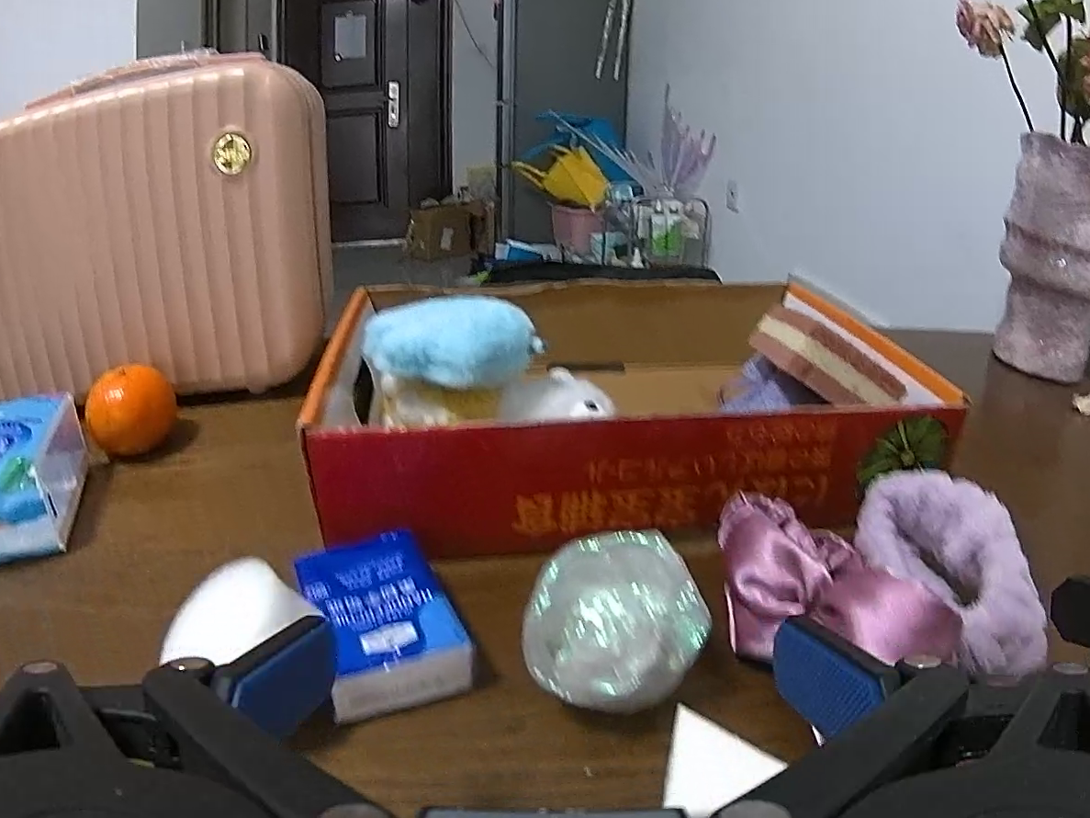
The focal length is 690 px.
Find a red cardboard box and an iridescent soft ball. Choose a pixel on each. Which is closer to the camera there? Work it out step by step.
Red cardboard box: pixel (653, 471), depth ≈ 29.9 cm
Iridescent soft ball: pixel (615, 620), depth ≈ 20.9 cm
Depths: 20.9 < 29.9
Closer: iridescent soft ball
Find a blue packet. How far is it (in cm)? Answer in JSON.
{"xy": [387, 610], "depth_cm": 24.0}
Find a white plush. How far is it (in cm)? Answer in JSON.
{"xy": [566, 394], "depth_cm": 35.7}
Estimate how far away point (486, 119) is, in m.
4.262
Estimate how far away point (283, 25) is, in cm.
366.1
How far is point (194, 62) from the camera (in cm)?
39.8
